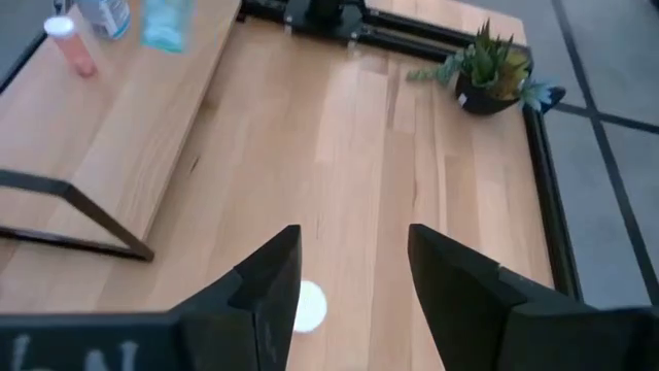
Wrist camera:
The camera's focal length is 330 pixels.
what's the side-to-side gap from the fingers to the orange-pink bottle at x=58, y=25
Use mm. Roughly is fine.
left: 296 millimeters

600 millimeters forward along the gripper axis — would that still leave it short of the orange-pink bottle at x=58, y=25?
no

In the camera's picture, would you move the gripper up or down to point at the orange-pink bottle at x=58, y=25?
up

